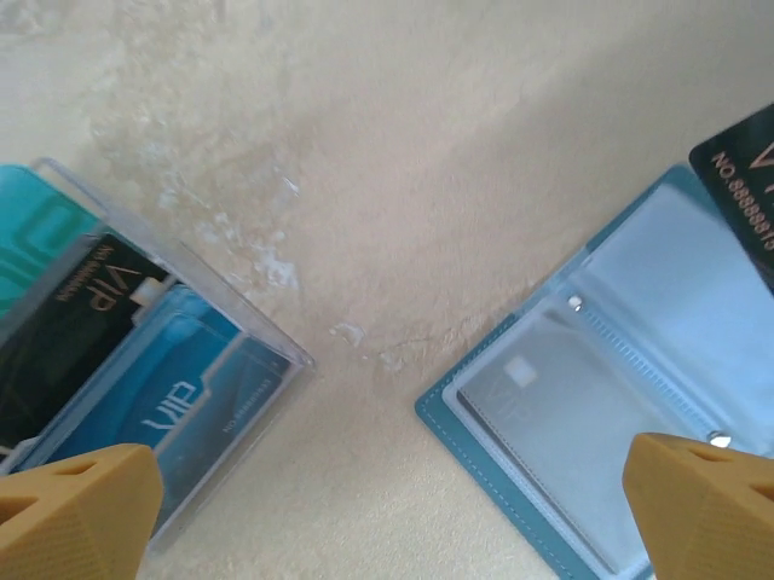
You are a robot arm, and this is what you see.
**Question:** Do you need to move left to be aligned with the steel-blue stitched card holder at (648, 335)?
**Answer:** No

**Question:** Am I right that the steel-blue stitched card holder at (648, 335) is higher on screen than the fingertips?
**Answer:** Yes.

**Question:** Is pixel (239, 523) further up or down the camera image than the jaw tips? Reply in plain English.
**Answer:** Pixel (239, 523) is further down in the camera image.

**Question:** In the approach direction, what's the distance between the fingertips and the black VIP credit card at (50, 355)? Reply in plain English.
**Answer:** It's 6.8 cm.

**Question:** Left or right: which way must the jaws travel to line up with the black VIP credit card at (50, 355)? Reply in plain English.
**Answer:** I'm going with left.

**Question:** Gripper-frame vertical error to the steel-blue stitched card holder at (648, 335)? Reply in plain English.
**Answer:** Move 2.9 cm down.

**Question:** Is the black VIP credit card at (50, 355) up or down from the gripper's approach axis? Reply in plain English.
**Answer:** It's down.

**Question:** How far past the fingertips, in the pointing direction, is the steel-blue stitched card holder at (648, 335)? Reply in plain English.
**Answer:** Something like 9.3 cm.

